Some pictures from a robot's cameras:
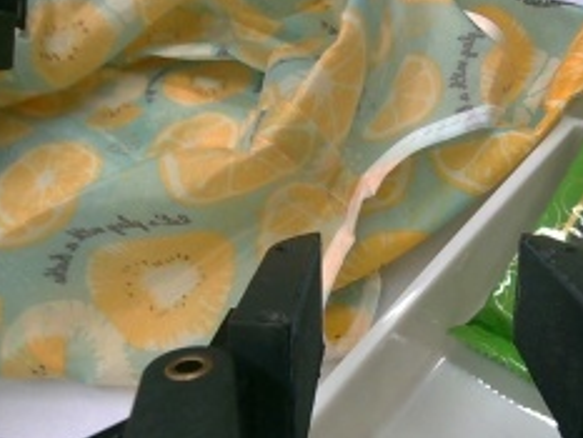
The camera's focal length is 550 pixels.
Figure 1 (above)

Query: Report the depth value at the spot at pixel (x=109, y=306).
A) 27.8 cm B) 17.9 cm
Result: B
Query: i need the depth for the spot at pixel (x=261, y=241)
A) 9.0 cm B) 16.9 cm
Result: B
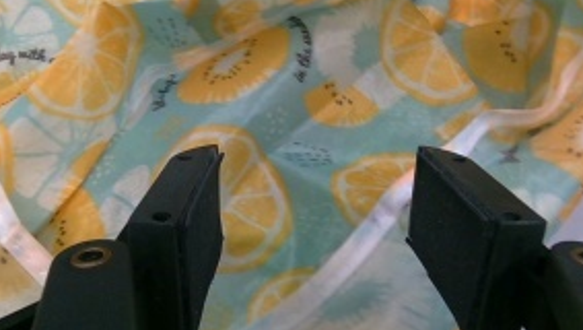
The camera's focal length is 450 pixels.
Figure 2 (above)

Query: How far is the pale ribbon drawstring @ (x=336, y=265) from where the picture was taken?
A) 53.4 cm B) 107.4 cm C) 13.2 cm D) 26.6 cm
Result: C
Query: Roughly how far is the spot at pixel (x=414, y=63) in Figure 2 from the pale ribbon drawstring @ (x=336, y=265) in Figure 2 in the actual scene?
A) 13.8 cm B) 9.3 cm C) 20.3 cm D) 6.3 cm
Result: B
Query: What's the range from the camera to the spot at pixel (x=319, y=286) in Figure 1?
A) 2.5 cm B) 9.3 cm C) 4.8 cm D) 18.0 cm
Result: B
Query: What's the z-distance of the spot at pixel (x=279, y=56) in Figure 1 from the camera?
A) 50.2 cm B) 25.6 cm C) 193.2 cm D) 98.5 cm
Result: B
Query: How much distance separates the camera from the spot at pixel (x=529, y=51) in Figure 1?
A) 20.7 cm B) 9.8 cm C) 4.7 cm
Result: A
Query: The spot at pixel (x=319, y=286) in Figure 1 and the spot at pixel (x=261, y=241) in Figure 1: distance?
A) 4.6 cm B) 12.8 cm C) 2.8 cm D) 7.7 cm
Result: D
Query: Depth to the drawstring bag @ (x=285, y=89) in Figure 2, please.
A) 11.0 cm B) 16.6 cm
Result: B
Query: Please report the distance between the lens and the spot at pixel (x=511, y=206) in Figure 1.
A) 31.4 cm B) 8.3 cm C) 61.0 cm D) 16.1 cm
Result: D
